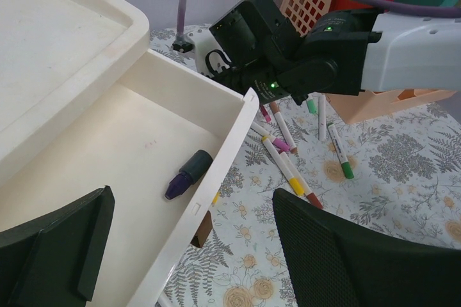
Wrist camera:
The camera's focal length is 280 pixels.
gripper aperture needed for the purple bottle? 2.0 centimetres
Longest side of the purple bottle — how long? 5.9 centimetres
